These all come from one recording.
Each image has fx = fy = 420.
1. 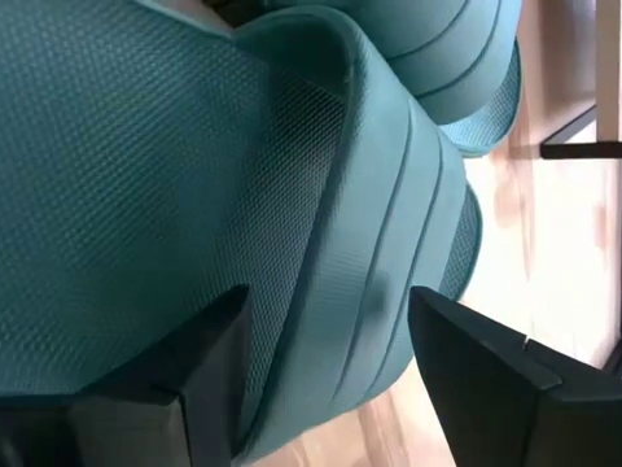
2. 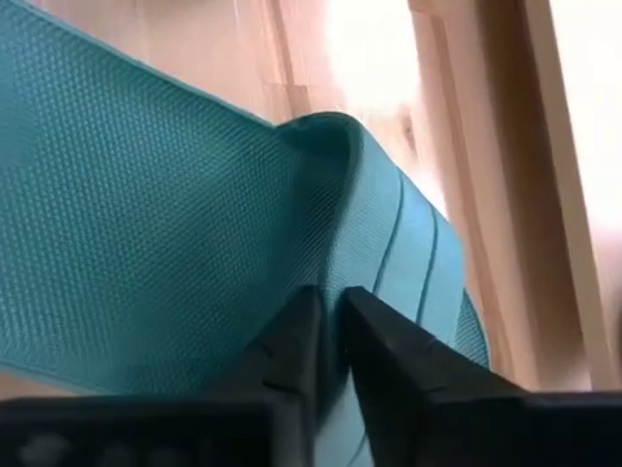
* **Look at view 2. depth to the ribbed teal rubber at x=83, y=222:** 112 mm
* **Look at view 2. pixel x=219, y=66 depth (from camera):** 159 mm
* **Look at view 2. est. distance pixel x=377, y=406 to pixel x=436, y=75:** 209 mm
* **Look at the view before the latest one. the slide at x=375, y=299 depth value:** 109 mm
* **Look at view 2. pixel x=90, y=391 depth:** 109 mm
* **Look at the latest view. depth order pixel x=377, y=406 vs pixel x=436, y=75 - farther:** pixel x=436, y=75
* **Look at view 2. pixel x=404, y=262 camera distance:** 125 mm
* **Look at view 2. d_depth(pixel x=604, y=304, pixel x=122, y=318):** 117 mm
